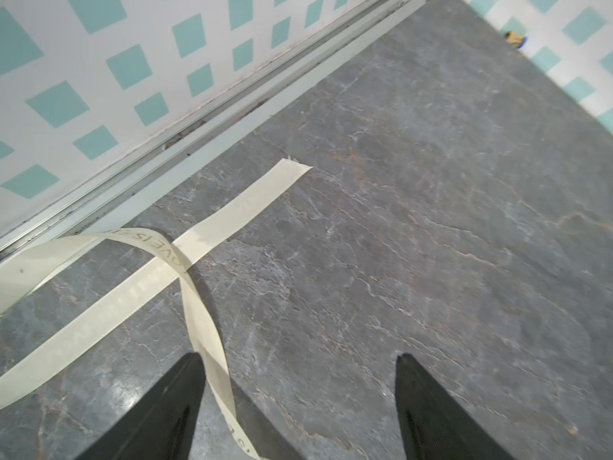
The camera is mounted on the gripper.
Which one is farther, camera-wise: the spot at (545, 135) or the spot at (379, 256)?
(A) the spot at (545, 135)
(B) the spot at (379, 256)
A

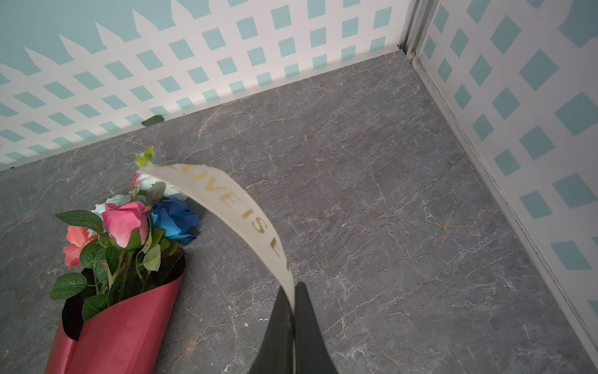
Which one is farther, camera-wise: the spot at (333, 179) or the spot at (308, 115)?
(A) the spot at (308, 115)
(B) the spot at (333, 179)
A

